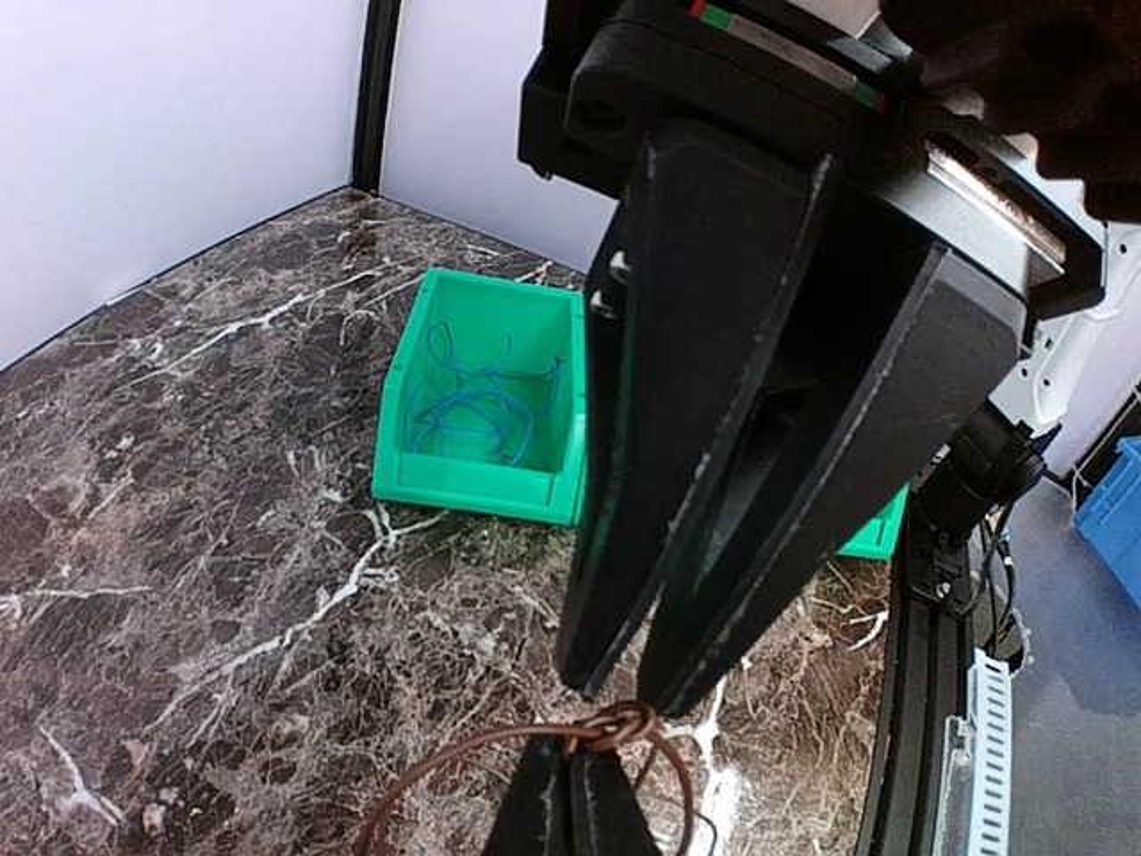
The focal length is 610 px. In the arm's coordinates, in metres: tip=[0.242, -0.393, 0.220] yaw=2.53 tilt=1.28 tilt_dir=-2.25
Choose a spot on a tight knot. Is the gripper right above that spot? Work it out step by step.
Tight knot: at (624, 723)
Spot straight below the gripper: below the image
Gap right in the image ≈ 0.006 m
Gap up in the image ≈ 0.002 m
Image right, in the arm's axes = (cos(yaw), sin(yaw)) = (cos(2.53), sin(2.53)) = (-0.819, 0.574)
Image up, in the arm's axes = (-sin(yaw), cos(yaw)) = (-0.574, -0.819)
Move = gap right × image right + gap up × image up = 0.006 × (-0.819, 0.574) + 0.002 × (-0.574, -0.819) = (-0.006, 0.002) m
Target = tip + move = (0.242, -0.393) + (-0.006, 0.002) = (0.236, -0.391) m
Distance to move = √((-0.006)² + 0.002²) = 0.006 m
Lined up (within 0.02 m)? 0.006 < 0.02, so yes
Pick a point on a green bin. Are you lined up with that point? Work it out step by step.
Green bin: at (473, 477)
Spot straight below the gripper: below the image
Gap right in the image ≈ -0.017 m
Gap up in the image ≈ 0.214 m
Image right, in the arm's axes = (cos(yaw), sin(yaw)) = (cos(2.53), sin(2.53)) = (-0.819, 0.574)
Image up, in the arm's axes = (-sin(yaw), cos(yaw)) = (-0.574, -0.819)
Move = gap right × image right + gap up × image up = -0.017 × (-0.819, 0.574) + 0.214 × (-0.574, -0.819) = (-0.109, -0.185) m
Target = tip + move = (0.242, -0.393) + (-0.109, -0.185) = (0.133, -0.578) m
Distance to move = √((-0.109)² + (-0.185)²) = 0.215 m
Lined up (within 0.02 m)? 0.215 ≥ 0.02, so no
